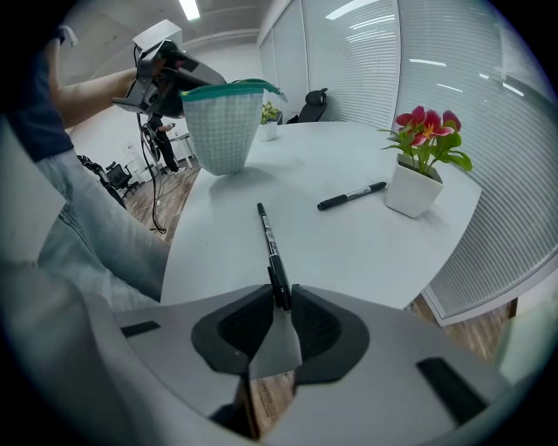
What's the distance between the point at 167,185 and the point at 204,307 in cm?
311.8
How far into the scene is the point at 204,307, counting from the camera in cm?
6.2
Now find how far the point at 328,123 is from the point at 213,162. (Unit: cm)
86.7
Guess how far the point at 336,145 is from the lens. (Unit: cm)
37.1
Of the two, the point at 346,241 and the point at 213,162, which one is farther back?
point at 213,162
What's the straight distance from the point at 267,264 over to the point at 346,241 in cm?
9.0
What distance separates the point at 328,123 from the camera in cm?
74.3
